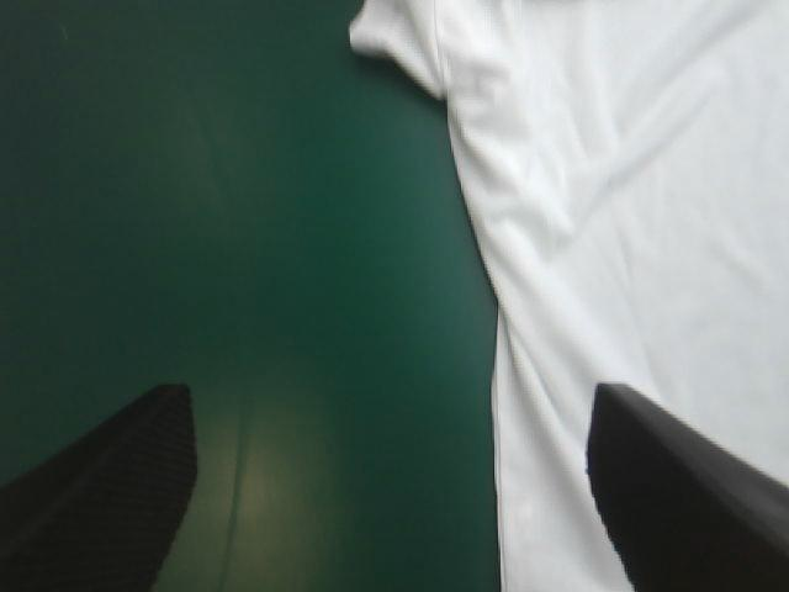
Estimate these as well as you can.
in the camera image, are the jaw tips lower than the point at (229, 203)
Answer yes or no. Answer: Yes.
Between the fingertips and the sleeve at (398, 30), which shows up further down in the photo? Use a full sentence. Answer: In the photo, the fingertips appear further down.
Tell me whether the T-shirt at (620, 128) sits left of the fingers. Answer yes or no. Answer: no
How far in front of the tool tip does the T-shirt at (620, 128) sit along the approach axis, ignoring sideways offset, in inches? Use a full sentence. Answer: The approach depth from the fingertips to the T-shirt at (620, 128) is about 10.9 inches.
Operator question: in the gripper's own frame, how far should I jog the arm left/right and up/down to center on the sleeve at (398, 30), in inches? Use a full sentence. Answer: The in-plane displacement from the gripper axis to the sleeve at (398, 30) amounts to 0.3 inches right and 2.9 inches up.
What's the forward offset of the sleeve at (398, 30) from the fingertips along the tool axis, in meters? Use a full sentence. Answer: In the pointing direction, the distance still to close between the jaws and the sleeve at (398, 30) is 0.345 meters.
